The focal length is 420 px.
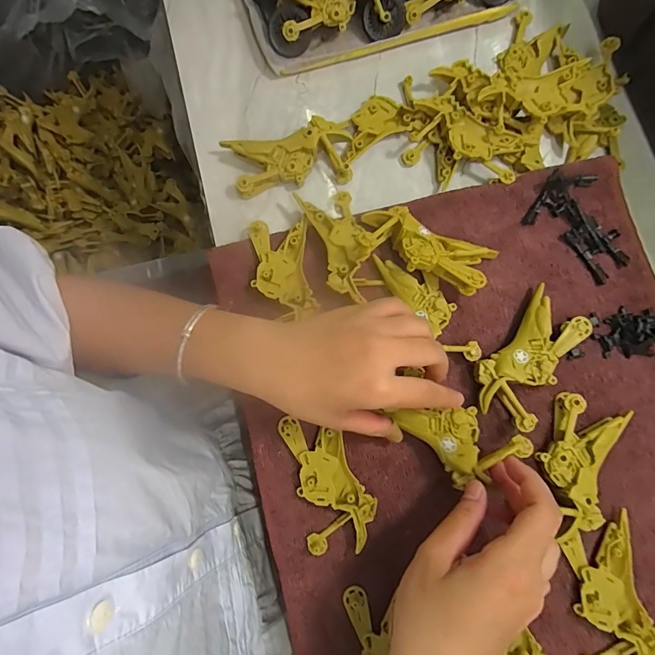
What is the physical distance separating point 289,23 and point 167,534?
0.39 meters

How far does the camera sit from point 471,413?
0.973 ft

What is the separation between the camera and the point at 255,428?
0.31m

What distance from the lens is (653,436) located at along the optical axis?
1.027 ft

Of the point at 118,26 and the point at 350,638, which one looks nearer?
the point at 350,638

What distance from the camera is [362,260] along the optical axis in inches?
12.93

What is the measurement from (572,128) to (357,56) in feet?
0.64

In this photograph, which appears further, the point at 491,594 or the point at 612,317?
the point at 612,317

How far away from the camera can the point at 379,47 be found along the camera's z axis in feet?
1.20

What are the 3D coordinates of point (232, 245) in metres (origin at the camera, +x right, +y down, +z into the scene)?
(-0.078, -0.067, 0.339)

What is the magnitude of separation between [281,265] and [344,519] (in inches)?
7.64

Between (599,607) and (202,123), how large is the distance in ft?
1.57

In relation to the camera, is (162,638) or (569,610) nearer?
(162,638)

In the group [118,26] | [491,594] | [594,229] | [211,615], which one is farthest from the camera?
[118,26]

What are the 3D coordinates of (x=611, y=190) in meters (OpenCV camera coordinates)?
(0.230, -0.111, 0.341)

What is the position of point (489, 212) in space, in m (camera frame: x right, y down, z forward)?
(0.133, -0.095, 0.345)

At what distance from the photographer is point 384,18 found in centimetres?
35.4

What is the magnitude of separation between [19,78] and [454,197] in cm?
69.3

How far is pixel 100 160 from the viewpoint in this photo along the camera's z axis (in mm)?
667

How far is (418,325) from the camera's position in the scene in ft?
0.88

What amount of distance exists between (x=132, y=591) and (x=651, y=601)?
0.34 meters

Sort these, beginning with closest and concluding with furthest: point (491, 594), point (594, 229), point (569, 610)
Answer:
point (491, 594), point (569, 610), point (594, 229)

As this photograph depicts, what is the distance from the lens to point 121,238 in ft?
2.01
